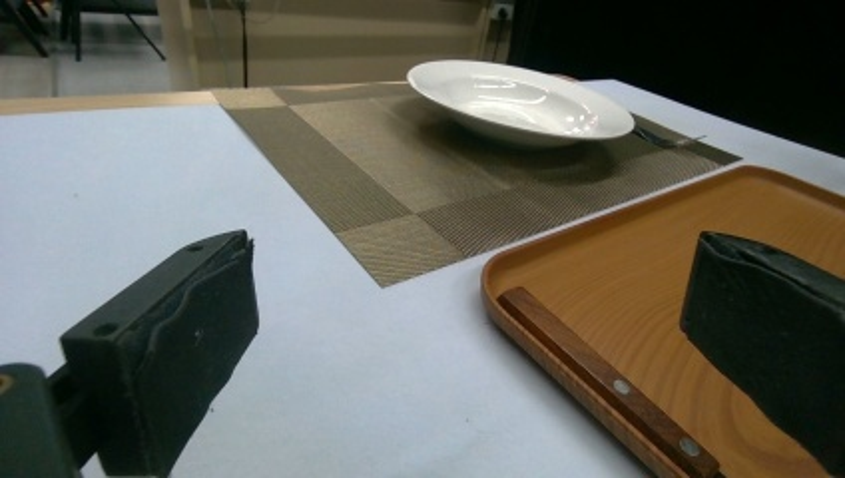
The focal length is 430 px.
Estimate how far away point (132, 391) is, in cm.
5.6
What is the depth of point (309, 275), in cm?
21.2
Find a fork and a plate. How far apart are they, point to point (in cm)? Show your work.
Fork: at (660, 142), depth ~ 46.8 cm
Plate: at (523, 106), depth ~ 47.0 cm
Difference in the image plane ~ 15.5 cm
Depth difference = 47.0 - 46.8 = 0.2 cm
Straight-line distance = sqrt(difference in the image plane**2 + depth difference**2) = sqrt(15.5**2 + 0.2**2) = 15.5 cm
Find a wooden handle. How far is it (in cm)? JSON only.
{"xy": [640, 413], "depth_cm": 15.4}
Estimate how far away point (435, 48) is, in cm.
183.6
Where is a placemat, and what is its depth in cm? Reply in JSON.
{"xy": [427, 194], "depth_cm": 29.6}
